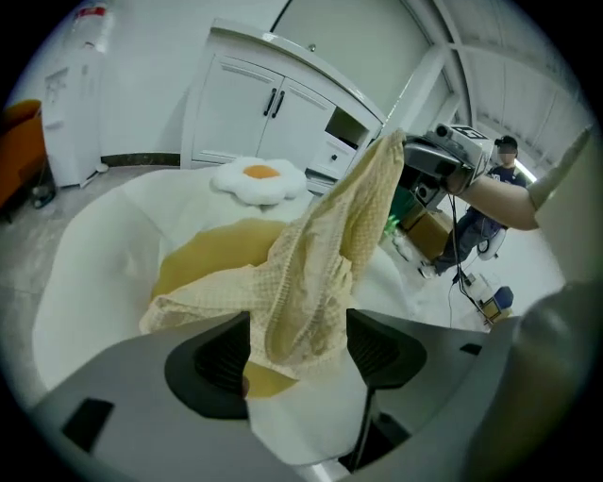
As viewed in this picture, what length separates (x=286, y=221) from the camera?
44.1 centimetres

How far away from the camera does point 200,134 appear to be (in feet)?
1.41

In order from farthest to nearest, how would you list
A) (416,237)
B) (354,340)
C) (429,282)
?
1. (416,237)
2. (429,282)
3. (354,340)

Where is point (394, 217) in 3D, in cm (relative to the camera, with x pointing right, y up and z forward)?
(88.4, 22.5, 120.6)

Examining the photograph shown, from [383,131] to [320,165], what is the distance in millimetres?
1401

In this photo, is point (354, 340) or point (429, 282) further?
point (429, 282)

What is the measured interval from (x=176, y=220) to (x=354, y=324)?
1.240ft

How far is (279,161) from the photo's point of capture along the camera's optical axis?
0.55 m

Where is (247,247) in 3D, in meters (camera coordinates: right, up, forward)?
(-0.111, -0.014, 0.284)

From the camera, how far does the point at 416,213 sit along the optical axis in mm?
1667

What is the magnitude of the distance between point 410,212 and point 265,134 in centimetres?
197.9

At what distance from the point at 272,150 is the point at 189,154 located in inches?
14.90

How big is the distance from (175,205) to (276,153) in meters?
0.54

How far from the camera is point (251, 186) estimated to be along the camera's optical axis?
15.11 inches

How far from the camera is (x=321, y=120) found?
0.58 meters

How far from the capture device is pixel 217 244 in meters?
0.26

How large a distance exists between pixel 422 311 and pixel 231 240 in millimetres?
1293

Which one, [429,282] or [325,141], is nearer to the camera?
[325,141]

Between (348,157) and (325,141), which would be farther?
(348,157)

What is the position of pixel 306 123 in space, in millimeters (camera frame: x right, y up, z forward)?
(23, 569, 574)

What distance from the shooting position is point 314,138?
0.65 meters

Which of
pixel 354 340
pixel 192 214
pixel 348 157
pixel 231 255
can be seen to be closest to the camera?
pixel 354 340

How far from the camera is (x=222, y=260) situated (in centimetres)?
23.9
